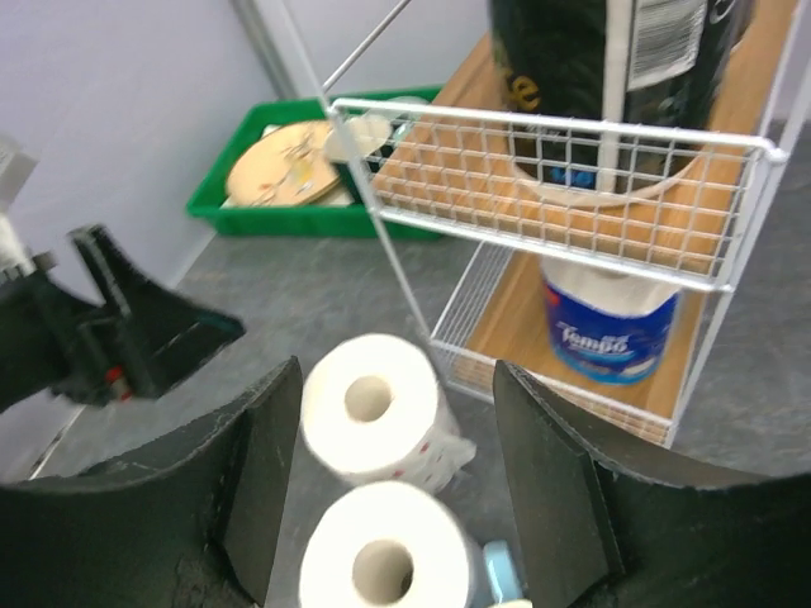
The dark-wrapped paper towel roll near (635, 62) lies roughly 14.6 cm from the fingertips.
The lateral move that lines the hand up with the white paper towel roll near (378, 423) is 1.5 cm to the left.
Depth-wise, along the approach, the white paper towel roll near (378, 423) lies in front of the fingers by 8.6 cm.
